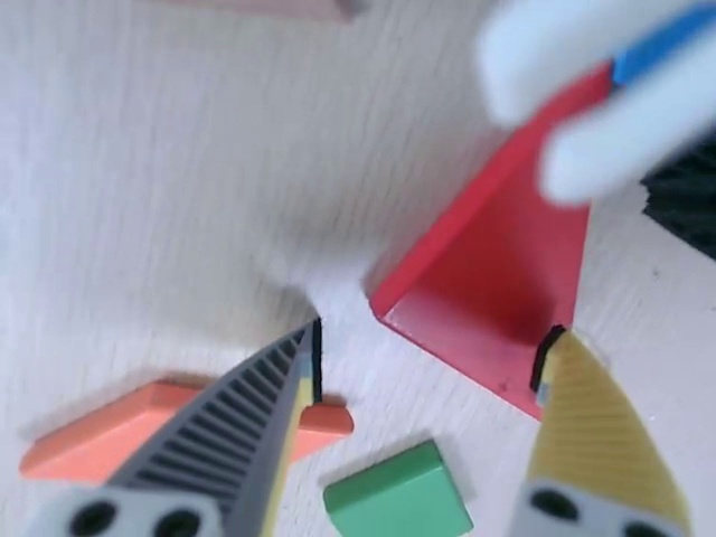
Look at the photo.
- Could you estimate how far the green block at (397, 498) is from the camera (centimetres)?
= 13.1
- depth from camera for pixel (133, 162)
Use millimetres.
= 90
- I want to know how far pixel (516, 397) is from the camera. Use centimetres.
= 13.2
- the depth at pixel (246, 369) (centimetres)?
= 10.2
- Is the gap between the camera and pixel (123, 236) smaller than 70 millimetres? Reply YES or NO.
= NO
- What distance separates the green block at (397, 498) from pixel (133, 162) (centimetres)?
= 10.2
